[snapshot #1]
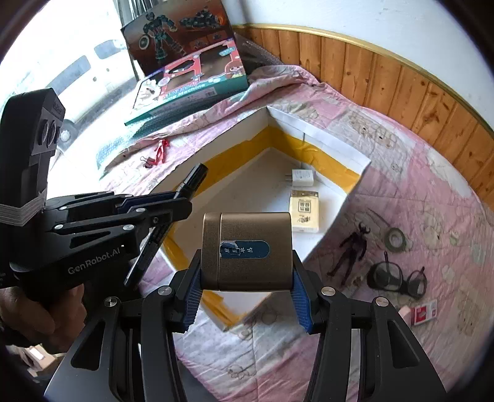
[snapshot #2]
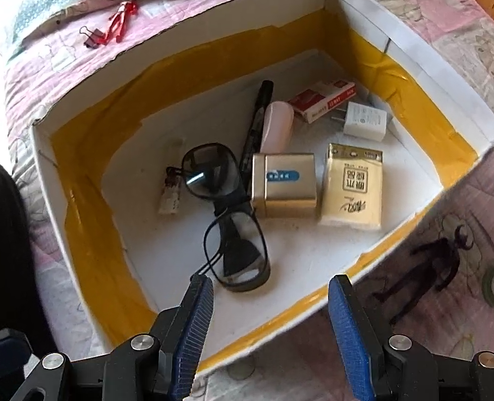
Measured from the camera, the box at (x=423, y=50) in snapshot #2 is 201 millimetres away.
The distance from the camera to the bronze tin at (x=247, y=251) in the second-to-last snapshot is 100 millimetres.
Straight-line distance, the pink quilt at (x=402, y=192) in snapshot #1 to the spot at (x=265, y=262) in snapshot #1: 408 millimetres.
